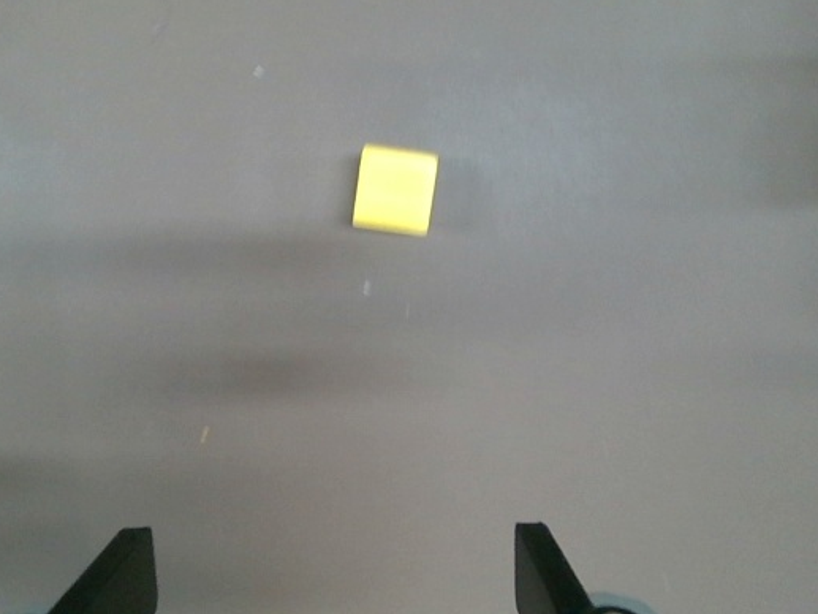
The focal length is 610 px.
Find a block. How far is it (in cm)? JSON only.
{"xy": [394, 176], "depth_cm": 40.1}
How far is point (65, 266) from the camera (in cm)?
46.2
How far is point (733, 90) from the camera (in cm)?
42.4
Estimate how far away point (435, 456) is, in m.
0.479
